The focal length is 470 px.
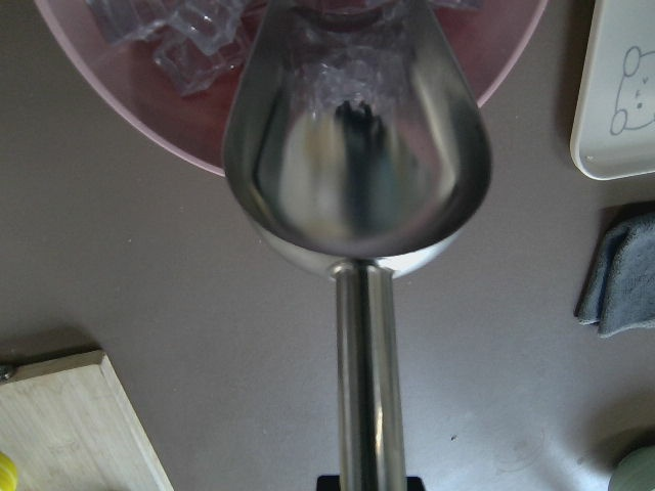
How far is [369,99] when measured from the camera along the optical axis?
148 millimetres

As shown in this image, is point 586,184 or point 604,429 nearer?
point 586,184

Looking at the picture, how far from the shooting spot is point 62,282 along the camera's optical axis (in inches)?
12.29

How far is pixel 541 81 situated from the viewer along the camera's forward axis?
0.311m

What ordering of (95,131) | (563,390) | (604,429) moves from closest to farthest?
(95,131)
(563,390)
(604,429)

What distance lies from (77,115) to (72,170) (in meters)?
0.034

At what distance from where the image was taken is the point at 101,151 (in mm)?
277

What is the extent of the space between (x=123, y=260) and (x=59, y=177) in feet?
0.212

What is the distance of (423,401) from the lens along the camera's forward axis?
0.441 meters

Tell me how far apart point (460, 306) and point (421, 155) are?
10.71 inches

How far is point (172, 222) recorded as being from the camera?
12.08 inches

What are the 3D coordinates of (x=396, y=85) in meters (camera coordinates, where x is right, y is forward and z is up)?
(0.022, 0.150, 0.050)

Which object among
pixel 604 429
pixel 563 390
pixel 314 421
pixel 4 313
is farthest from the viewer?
pixel 604 429

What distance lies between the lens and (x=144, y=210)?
11.79 inches

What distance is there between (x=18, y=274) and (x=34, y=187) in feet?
0.207

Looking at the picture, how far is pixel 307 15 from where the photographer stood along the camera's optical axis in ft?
0.528

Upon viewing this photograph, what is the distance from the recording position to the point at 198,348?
14.13 inches

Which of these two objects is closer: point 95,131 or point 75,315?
point 95,131

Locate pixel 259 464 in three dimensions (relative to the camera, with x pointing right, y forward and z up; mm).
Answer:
(-64, 437, -205)

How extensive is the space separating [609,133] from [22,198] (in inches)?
15.34

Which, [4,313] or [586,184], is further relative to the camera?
[586,184]

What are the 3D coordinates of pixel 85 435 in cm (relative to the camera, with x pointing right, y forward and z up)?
(-18.4, 35.6, -14.5)

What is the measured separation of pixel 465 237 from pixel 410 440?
8.87 inches
